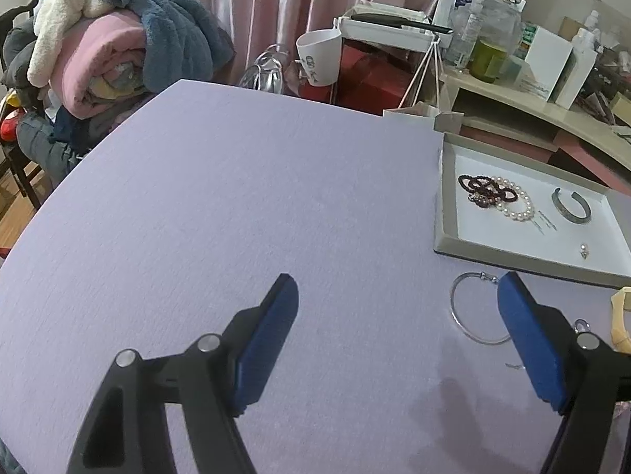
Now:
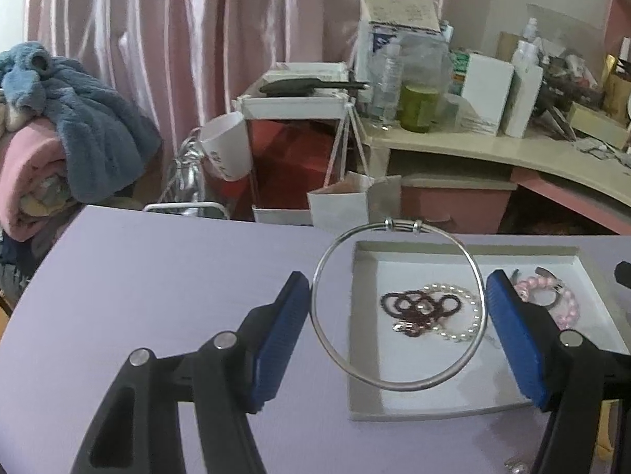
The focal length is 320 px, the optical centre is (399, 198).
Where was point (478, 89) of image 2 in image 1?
[539, 58]
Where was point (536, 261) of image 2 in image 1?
[573, 188]
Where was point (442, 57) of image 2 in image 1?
[514, 24]
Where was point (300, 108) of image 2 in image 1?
[392, 37]
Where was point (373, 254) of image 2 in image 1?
[454, 148]
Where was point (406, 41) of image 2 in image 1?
[486, 4]
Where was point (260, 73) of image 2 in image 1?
[346, 6]
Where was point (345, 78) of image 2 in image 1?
[428, 23]
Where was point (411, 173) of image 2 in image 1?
[471, 115]
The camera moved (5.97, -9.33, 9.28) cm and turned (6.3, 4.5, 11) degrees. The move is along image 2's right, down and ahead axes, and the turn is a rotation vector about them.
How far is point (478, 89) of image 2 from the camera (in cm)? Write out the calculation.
Same point in image 1: (539, 58)
Lens distortion: too large to triangulate
Estimated depth ≈ 71.1 cm
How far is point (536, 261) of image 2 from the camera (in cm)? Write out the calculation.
Same point in image 1: (573, 188)
Lens distortion: too large to triangulate
Estimated depth ≈ 37.1 cm
